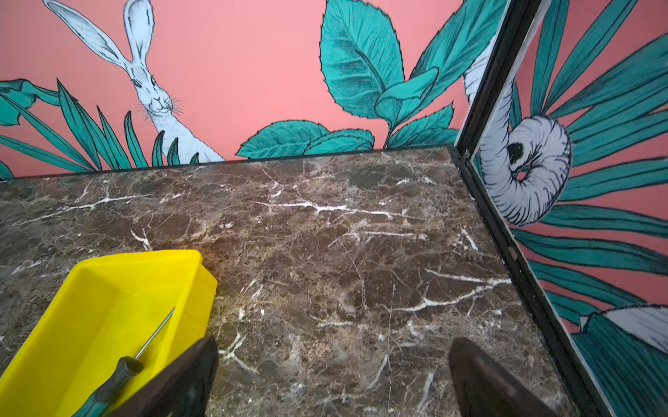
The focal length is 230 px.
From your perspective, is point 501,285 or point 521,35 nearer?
point 501,285

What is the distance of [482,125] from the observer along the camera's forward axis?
0.494 metres

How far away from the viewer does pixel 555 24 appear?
13.22 inches

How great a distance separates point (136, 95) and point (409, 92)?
53.8cm

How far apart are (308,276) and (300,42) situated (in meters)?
0.367

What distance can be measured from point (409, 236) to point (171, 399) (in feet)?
1.206

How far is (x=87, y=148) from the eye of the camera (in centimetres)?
53.1

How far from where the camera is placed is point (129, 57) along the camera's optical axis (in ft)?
1.343

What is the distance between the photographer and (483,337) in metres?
0.295

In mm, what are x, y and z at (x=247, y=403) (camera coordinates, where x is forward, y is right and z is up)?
(273, -97, -210)

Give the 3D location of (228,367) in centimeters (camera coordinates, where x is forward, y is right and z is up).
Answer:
(29.6, -12.9, -18.5)

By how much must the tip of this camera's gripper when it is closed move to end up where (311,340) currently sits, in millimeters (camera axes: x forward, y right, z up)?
(213, -25, -107)

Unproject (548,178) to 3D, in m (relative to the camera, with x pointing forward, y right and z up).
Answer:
(0.355, 0.331, 0.047)

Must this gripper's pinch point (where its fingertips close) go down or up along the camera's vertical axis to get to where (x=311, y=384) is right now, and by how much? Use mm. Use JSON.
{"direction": "down", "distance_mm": 143}

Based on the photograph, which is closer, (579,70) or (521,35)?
(579,70)

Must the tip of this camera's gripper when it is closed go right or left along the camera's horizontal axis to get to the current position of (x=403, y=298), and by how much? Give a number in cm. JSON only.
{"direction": "right", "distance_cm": 10.2}

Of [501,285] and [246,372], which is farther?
[501,285]

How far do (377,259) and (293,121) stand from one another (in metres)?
0.325

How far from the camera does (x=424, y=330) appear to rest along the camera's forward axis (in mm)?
304

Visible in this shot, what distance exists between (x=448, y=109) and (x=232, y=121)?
0.462 metres

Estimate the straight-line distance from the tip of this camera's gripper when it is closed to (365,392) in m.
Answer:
0.232

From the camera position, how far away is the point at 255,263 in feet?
1.250

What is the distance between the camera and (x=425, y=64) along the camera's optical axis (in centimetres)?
43.3

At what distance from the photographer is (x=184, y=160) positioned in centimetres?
56.6

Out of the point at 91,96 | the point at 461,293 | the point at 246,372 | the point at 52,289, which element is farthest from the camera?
the point at 91,96

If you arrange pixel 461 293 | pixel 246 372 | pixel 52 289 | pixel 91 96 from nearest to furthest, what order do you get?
pixel 246 372
pixel 461 293
pixel 52 289
pixel 91 96

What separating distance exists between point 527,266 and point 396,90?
0.376 meters
